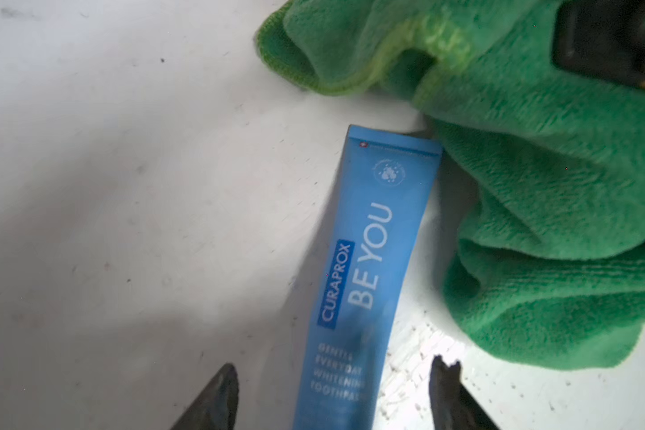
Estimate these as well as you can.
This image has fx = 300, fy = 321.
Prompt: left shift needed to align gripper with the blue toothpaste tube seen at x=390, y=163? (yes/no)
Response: No

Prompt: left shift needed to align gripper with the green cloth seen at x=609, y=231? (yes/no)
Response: No

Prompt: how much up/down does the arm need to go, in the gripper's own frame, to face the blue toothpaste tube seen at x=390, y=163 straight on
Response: 4.3 centimeters up

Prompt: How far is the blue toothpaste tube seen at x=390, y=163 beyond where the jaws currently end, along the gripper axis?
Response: About 6.6 centimeters

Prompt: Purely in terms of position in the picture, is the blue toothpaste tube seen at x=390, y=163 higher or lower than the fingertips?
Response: Higher

